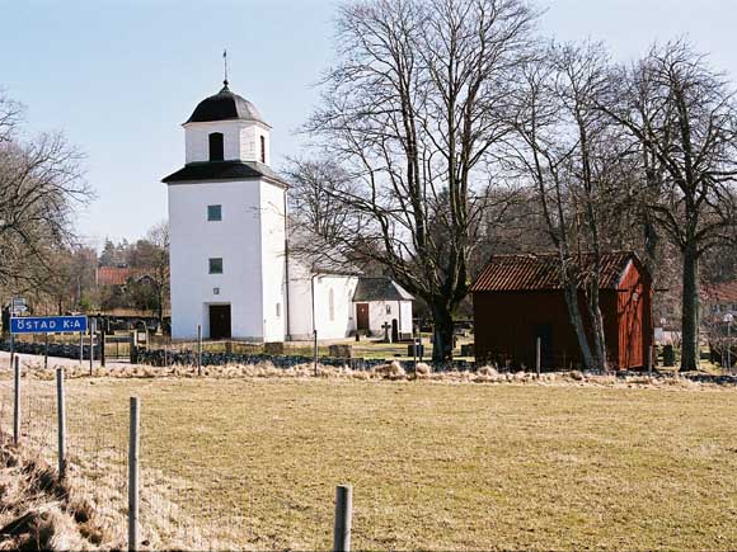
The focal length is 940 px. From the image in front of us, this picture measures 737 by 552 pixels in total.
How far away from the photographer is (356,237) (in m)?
33.7

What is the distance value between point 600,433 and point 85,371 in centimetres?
1703

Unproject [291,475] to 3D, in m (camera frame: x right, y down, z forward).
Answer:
(-0.93, 2.42, 11.43)

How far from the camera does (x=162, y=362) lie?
3269 cm

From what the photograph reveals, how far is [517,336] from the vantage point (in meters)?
32.7

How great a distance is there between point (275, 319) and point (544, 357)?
19.1 m

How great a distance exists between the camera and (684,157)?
32464mm

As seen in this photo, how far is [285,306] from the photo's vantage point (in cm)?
5065

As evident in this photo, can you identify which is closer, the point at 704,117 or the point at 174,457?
the point at 174,457

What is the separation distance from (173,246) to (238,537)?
3990 cm

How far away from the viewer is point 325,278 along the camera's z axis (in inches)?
2182

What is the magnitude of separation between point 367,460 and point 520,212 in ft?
72.4

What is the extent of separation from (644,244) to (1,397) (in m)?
27.5

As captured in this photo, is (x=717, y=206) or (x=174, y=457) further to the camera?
(x=717, y=206)

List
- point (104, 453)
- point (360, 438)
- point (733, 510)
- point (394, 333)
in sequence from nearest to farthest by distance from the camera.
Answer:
point (733, 510), point (104, 453), point (360, 438), point (394, 333)

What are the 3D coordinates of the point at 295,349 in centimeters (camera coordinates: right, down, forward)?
(-288, 290, 3707)

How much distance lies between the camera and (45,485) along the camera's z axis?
9.06 metres

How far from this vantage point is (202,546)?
7.83 m

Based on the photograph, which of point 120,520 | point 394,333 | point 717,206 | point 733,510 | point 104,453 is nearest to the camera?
point 120,520

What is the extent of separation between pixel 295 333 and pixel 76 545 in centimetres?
4438

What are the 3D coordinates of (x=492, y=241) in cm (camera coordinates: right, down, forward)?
(441, -122, 3357)

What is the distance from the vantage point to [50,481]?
359 inches
